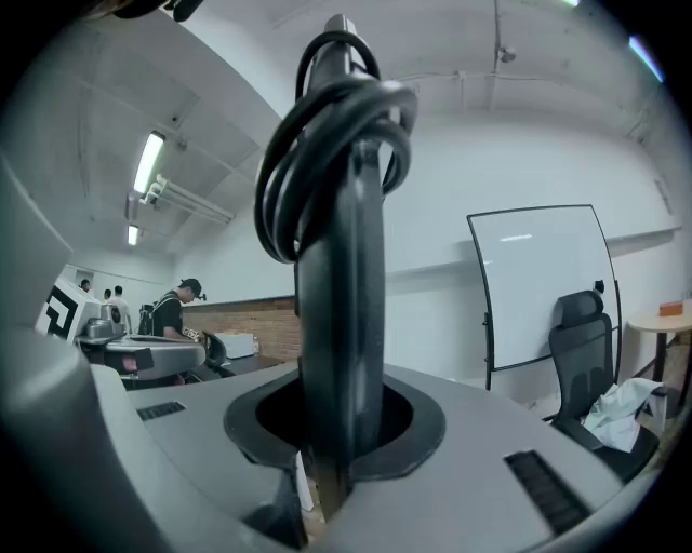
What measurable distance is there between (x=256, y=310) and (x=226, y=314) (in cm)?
81.3

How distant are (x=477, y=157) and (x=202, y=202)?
3.581 meters

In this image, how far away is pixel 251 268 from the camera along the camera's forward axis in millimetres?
1892

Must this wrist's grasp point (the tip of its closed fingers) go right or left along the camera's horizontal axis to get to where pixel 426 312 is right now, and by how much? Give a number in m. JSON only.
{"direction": "right", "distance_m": 0.619}

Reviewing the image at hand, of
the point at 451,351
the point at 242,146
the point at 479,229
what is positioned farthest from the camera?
the point at 242,146

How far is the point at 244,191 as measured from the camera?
7.414ft

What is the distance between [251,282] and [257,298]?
25.3 cm

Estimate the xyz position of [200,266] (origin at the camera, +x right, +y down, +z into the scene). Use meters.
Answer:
(-2.929, -0.187, 2.676)

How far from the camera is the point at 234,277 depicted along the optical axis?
2.036m

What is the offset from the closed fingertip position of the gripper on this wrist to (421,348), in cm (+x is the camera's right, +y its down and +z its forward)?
(57.8, 49.6, 99.8)

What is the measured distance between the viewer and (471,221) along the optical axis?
0.832m

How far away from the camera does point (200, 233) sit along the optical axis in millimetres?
3028

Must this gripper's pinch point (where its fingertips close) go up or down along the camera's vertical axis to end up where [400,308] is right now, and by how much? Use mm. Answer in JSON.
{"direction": "down", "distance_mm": 205}

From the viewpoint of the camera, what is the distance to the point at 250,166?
1863 mm

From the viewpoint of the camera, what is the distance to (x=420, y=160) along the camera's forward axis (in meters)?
1.204

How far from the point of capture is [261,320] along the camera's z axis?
6.130 ft

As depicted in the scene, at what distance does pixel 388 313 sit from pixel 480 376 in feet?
2.835

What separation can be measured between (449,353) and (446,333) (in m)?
0.157

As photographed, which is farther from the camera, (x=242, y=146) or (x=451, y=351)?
(x=242, y=146)

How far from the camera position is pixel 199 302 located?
2.501 m

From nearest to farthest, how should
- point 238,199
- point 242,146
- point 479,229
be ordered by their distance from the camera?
point 479,229, point 242,146, point 238,199

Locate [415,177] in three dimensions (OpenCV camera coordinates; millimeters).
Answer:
(596, -827, 1196)

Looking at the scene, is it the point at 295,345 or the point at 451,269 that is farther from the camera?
the point at 295,345

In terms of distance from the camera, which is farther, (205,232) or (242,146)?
(205,232)

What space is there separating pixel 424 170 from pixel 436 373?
164.1 centimetres

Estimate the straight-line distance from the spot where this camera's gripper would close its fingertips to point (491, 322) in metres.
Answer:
1.020

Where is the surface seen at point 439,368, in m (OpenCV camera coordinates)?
(0.700, 0.694, 1.016)
